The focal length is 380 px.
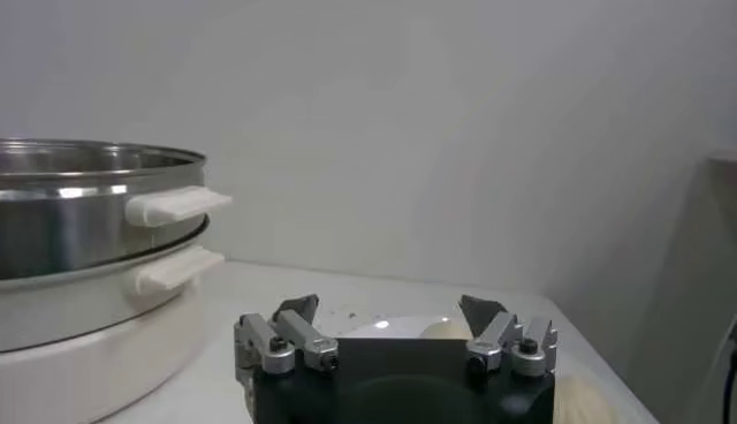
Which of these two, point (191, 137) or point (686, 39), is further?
point (191, 137)

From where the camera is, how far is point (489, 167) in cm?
60.8

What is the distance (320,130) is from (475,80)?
10.48 inches

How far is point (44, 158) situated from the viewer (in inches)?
18.22

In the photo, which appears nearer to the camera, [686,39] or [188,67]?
[686,39]

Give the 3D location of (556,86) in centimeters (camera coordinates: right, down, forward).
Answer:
(27.6, -19.0, 56.3)

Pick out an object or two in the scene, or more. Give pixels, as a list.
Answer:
- bun (442,330)

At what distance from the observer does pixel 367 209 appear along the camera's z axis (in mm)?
660

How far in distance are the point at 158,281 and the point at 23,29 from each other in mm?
733

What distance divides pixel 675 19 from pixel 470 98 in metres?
0.29

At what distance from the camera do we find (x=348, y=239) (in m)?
0.68

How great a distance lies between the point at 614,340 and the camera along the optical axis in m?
0.65

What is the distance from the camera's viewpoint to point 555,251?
62.4 centimetres

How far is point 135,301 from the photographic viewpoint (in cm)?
32.0

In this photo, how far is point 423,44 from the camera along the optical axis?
589 millimetres

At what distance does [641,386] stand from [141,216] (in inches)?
32.25

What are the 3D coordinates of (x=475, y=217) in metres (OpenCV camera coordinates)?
(0.171, 0.006, 0.631)

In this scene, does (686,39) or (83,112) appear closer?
(686,39)
